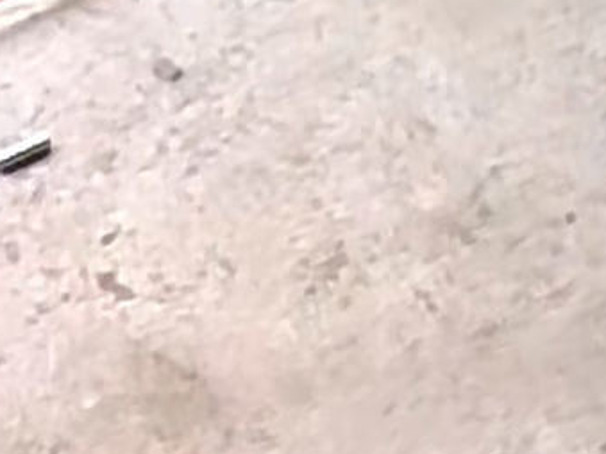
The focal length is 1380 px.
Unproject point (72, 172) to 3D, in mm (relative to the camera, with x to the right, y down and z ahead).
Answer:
(-176, -41, 1044)

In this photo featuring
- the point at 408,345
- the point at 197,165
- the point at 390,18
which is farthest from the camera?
the point at 390,18

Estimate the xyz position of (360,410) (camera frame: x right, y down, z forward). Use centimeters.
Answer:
(3.7, 12.1, 92.9)

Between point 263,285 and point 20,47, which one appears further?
point 20,47

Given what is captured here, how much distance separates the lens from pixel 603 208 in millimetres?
1067

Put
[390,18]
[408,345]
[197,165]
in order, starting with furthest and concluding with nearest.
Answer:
[390,18]
[197,165]
[408,345]

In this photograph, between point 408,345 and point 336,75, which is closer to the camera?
point 408,345

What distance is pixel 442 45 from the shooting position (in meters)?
1.182

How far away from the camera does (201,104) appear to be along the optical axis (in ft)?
3.646

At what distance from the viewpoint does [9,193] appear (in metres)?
1.024

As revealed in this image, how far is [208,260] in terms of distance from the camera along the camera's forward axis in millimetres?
1002

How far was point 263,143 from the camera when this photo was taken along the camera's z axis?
3.579ft

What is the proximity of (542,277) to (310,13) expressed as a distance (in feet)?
1.069

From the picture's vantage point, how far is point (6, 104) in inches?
42.24

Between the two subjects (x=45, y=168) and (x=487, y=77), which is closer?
(x=45, y=168)

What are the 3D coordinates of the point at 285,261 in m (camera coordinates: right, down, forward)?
(-0.013, 0.025, 1.009)

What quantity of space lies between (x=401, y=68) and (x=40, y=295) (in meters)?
0.377

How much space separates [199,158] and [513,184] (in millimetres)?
245

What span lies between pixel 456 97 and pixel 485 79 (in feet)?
0.116

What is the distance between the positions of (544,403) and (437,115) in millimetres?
274

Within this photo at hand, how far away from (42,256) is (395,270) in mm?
256

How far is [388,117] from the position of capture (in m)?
1.120

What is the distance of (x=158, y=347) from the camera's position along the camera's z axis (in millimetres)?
946
